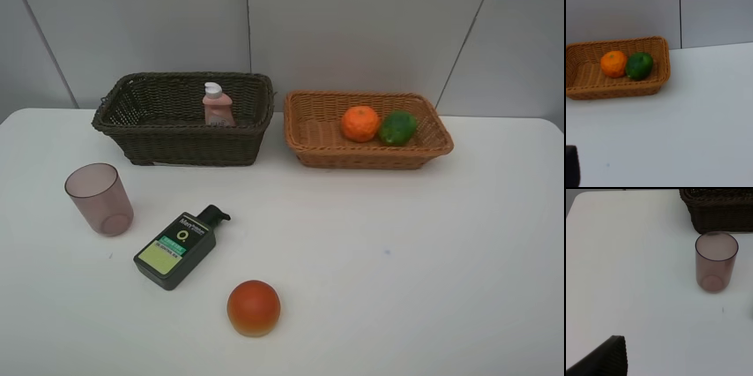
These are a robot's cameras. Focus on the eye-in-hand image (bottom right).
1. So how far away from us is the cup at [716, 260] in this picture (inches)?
It's about 14.3 inches away.
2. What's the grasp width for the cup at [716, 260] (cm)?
6.4 centimeters wide.
